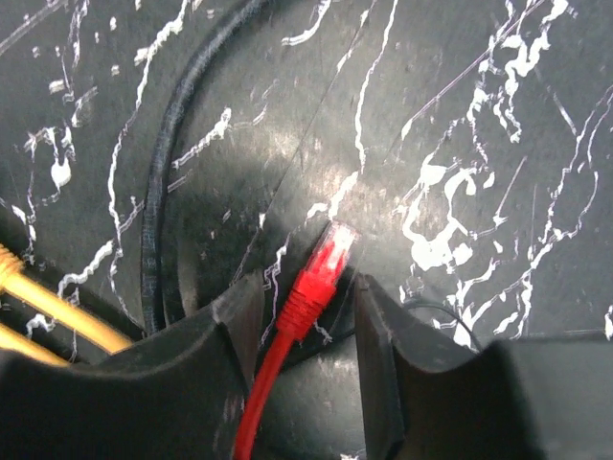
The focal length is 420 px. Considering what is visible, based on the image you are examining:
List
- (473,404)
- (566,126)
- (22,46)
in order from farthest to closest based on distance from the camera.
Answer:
(566,126) > (22,46) > (473,404)

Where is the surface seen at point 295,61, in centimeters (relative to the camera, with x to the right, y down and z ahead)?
(-0.4, -5.9, 14.8)

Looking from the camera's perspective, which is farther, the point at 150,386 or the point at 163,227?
the point at 163,227

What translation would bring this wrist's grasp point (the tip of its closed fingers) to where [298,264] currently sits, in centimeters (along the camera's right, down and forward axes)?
(-0.3, -0.7, 0.6)

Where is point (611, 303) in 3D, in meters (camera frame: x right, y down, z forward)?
(0.131, 0.031, 0.170)

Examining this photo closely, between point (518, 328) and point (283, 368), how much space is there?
0.321ft

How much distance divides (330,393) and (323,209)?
0.072 meters

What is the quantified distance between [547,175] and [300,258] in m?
0.104

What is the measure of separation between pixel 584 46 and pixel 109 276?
20.0 cm

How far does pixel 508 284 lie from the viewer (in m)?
0.164

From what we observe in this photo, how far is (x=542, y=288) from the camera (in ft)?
0.544

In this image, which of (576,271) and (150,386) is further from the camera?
(576,271)

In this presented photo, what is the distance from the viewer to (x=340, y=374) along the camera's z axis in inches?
6.33

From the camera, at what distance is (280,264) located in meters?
0.154

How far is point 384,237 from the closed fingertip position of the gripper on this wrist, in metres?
0.035

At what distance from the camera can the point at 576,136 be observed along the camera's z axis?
0.161 m

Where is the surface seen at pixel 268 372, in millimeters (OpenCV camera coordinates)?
(-13, 49, 144)

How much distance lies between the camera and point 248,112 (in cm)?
14.8

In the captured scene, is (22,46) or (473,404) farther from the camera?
(22,46)

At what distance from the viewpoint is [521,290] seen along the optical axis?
165 millimetres

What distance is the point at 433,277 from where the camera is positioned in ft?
0.527

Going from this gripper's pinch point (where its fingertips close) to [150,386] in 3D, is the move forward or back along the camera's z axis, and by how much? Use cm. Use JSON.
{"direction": "back", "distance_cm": 9.5}

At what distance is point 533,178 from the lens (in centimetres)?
16.1

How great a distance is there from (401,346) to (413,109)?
0.336 ft

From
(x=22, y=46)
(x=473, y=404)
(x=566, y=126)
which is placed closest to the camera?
(x=473, y=404)

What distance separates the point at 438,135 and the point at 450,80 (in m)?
0.021

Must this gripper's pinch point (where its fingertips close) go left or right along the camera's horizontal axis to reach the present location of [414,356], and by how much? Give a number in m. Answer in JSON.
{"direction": "right", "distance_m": 0.019}
